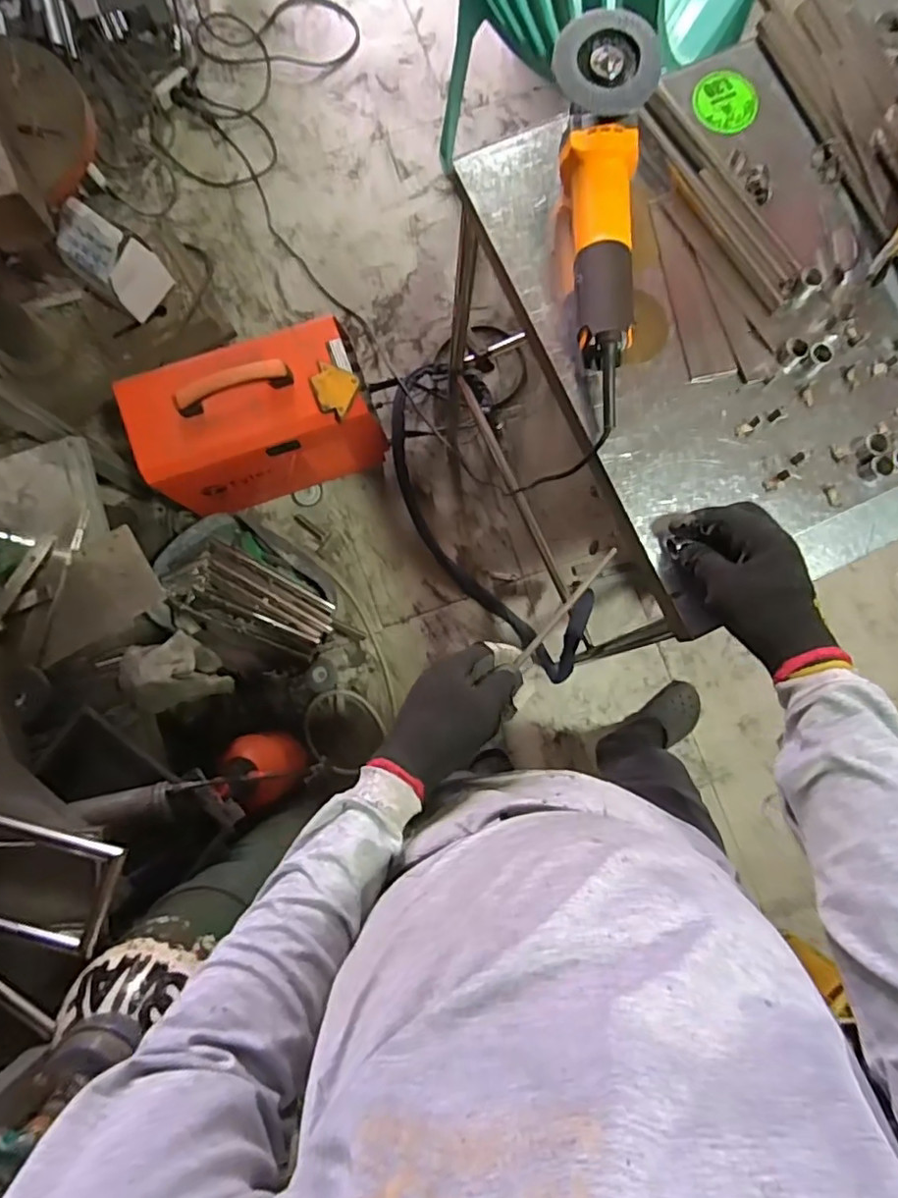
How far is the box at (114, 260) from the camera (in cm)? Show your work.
Edges: (59, 216), (167, 296)
True size ≈ 28.7 cm
Apparent size = √((167 − 59)² + (296 − 216)²) = 134 px
Focal length ≈ 600 px
Depth = focal length × true size / apparent size = 600 × 28.7 / 134 = 128.5 cm
